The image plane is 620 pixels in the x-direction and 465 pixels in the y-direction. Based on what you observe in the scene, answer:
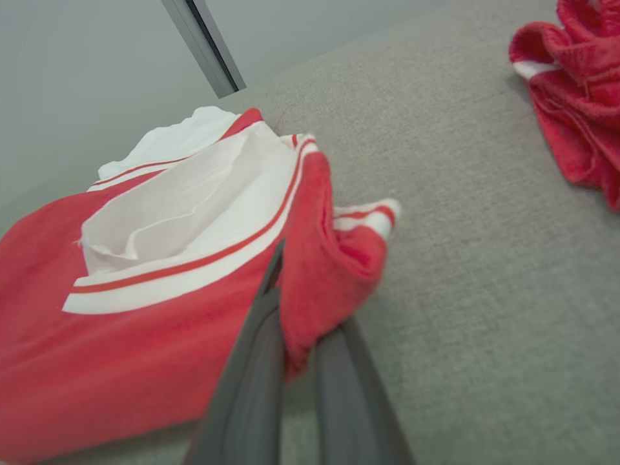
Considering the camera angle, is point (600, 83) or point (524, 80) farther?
point (524, 80)

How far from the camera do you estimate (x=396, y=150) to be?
7.26 inches

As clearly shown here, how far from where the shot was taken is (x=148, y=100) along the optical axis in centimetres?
63.5

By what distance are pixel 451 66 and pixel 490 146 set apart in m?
0.098

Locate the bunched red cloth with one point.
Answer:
[332,277]

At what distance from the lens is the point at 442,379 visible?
0.110 metres

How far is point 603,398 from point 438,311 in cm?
5.3

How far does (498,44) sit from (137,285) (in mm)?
286

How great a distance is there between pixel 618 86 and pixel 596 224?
0.187ft

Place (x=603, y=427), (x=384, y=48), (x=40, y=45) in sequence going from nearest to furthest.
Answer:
1. (x=603, y=427)
2. (x=384, y=48)
3. (x=40, y=45)

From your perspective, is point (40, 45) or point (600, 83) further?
point (40, 45)

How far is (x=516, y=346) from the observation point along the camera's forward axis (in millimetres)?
109

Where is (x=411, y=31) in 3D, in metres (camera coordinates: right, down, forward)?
(0.097, -0.192, 0.299)

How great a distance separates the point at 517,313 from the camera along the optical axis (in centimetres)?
11.5

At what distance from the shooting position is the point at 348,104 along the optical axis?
0.777ft

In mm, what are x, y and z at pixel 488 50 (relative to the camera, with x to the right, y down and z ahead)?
(129, -132, 226)

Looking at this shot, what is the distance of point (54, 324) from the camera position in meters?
0.173

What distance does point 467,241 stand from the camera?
13.6 cm
